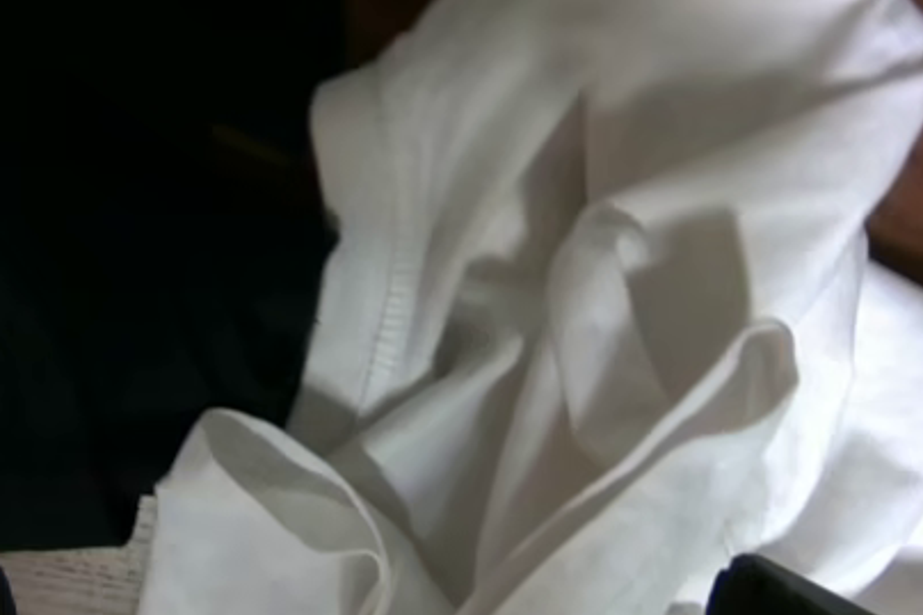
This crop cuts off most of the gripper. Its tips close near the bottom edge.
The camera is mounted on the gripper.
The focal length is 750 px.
the white garment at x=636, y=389 left/right from fingers: 55 millimetres to the right.
